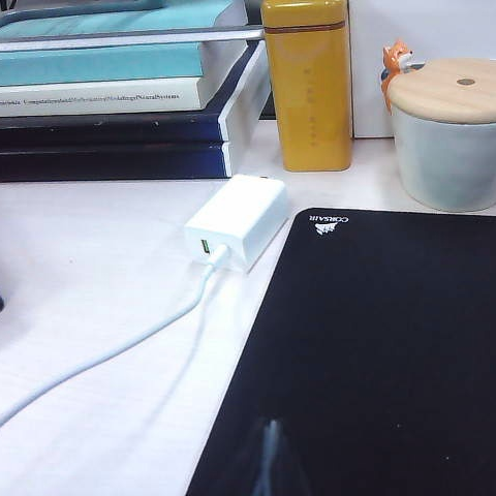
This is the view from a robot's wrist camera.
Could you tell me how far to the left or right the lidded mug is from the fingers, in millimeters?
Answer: right: 101 mm
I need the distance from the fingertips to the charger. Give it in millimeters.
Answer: around 223 mm
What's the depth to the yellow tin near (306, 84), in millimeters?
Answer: around 358 mm
